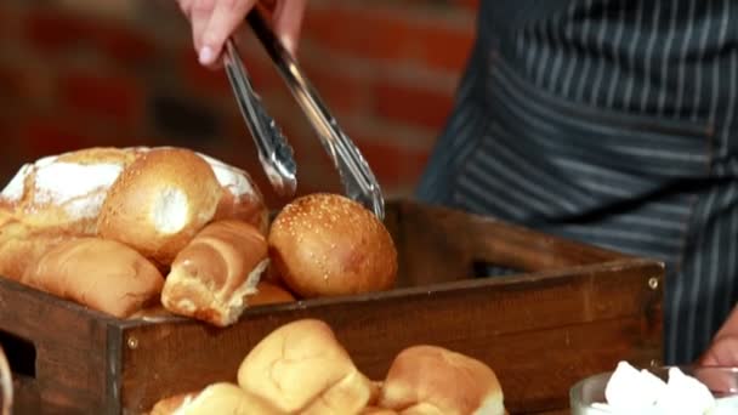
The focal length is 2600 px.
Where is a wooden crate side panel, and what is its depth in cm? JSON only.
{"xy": [477, 242], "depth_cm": 217.3}
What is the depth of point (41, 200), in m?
1.957
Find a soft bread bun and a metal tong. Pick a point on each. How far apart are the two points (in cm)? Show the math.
Soft bread bun: pixel (97, 276), depth ≈ 181.2 cm
Metal tong: pixel (322, 121), depth ≈ 206.9 cm
Offset across the image ≈ 19.1 cm
Depth offset = 206.9 − 181.2 = 25.7 cm
Distance = √(offset across the image² + depth offset²) = √(19.1² + 25.7²) = 32.0 cm
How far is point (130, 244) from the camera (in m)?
1.863
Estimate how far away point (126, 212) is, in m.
1.865
